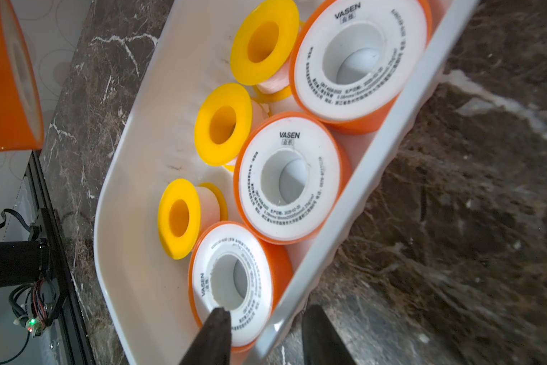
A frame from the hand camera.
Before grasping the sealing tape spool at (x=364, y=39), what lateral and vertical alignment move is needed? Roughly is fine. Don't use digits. Five centimetres right, then nine centimetres up
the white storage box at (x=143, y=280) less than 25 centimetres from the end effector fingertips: Yes
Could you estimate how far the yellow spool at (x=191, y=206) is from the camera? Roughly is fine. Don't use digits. Eighteen centimetres
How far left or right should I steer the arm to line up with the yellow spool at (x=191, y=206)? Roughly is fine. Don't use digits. Six centimetres left
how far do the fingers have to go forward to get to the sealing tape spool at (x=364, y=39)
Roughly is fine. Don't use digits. Nine centimetres
